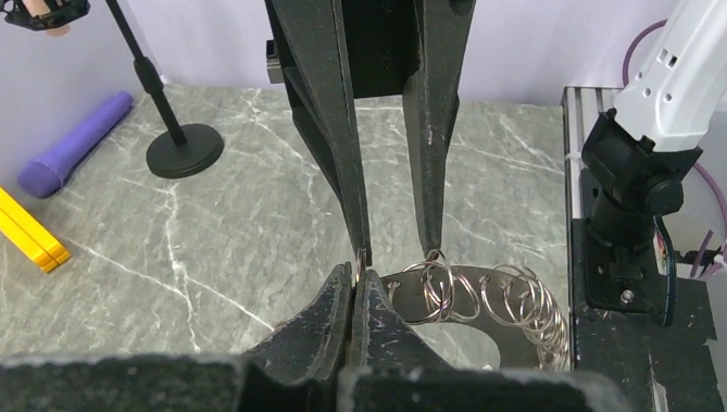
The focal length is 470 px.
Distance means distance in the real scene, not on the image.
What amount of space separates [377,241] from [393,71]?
368 mm

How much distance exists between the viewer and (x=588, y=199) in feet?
1.764

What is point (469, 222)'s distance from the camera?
548 mm

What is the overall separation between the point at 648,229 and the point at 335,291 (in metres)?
0.445

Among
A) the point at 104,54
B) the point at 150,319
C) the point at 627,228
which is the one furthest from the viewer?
the point at 104,54

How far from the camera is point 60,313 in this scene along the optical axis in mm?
522

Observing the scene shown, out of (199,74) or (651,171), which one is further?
(199,74)

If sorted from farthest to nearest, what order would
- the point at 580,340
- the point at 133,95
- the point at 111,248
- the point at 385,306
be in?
1. the point at 133,95
2. the point at 111,248
3. the point at 580,340
4. the point at 385,306

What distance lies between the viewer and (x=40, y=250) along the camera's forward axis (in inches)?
21.56

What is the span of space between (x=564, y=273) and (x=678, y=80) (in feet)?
0.709

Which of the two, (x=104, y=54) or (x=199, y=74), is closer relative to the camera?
(x=104, y=54)

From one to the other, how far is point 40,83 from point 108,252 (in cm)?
28.0

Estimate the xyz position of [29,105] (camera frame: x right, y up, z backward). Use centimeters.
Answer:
(-45.5, 13.6, -65.4)

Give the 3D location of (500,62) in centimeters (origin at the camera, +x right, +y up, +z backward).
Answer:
(20.6, 21.4, -70.3)

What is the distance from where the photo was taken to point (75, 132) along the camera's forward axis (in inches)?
28.03

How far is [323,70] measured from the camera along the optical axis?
0.139m

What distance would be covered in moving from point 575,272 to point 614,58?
0.354 metres

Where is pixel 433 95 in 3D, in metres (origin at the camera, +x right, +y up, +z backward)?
(0.021, 0.033, -0.143)

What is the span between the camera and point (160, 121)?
2.527 ft

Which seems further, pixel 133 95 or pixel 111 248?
pixel 133 95

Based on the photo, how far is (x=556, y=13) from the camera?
631mm

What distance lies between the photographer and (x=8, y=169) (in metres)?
0.633

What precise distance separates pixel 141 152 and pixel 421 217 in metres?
0.665
